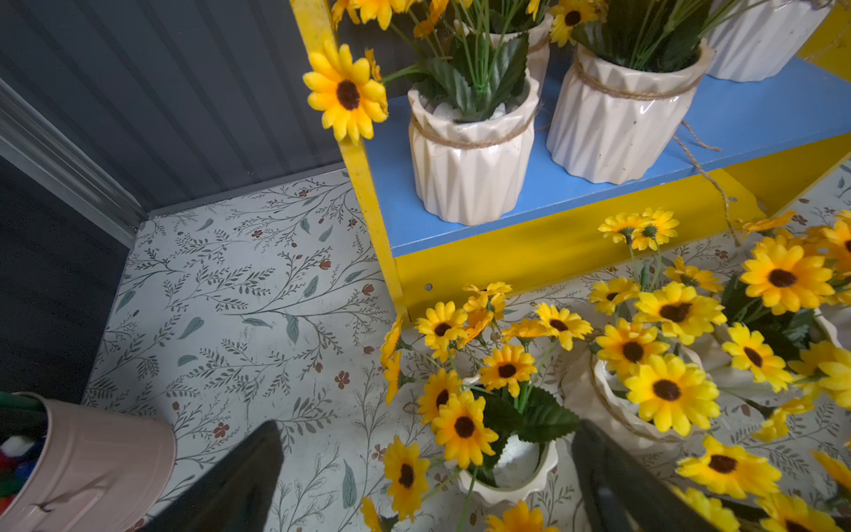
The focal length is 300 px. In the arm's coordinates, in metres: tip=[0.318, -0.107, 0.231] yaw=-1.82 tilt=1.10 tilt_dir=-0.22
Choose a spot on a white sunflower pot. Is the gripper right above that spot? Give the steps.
White sunflower pot: at (610, 134)
Where the gripper would land: (441, 476)
Gap right in the picture ≈ 0.136 m
Gap up in the picture ≈ 0.185 m
Picture right, in the arm's axes = (cos(yaw), sin(yaw)) = (cos(-1.82), sin(-1.82)) = (-0.247, -0.969)
Picture up, in the arm's axes = (-sin(yaw), cos(yaw)) = (0.969, -0.247)
Move = gap right * picture right + gap up * picture up = 0.136 * (-0.247, -0.969) + 0.185 * (0.969, -0.247) = (0.146, -0.177) m
New position = tip + move = (0.318, -0.107) + (0.146, -0.177) = (0.464, -0.284) m
Length of the move = sqrt(0.146^2 + (-0.177)^2) = 0.229 m
Lined up (within 0.02 m)? 0.229 >= 0.02, so no
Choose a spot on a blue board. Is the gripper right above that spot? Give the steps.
Blue board: at (760, 106)
Where the gripper would land: (441, 476)
Gap right in the picture ≈ 0.328 m
Gap up in the picture ≈ 0.273 m
Picture right, in the arm's axes = (cos(yaw), sin(yaw)) = (cos(-1.82), sin(-1.82)) = (-0.247, -0.969)
Picture up, in the arm's axes = (-sin(yaw), cos(yaw)) = (0.969, -0.247)
Move = gap right * picture right + gap up * picture up = 0.328 * (-0.247, -0.969) + 0.273 * (0.969, -0.247) = (0.184, -0.385) m
New position = tip + move = (0.318, -0.107) + (0.184, -0.385) = (0.502, -0.492) m
Length of the move = sqrt(0.184^2 + (-0.385)^2) = 0.427 m
Lined up (within 0.02 m)? 0.427 >= 0.02, so no
